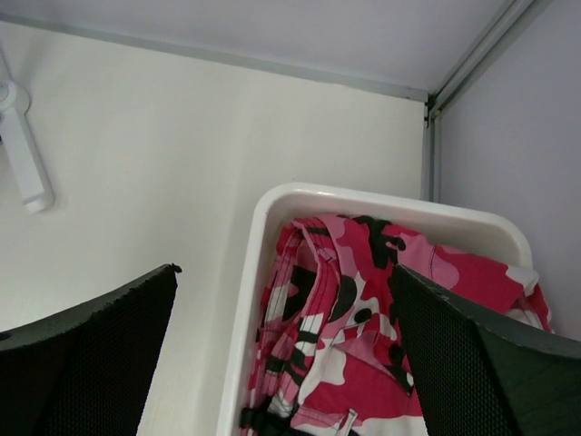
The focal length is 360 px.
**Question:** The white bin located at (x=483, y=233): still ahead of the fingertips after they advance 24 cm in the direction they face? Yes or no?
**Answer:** No

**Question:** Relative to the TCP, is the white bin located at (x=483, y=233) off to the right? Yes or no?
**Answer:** Yes

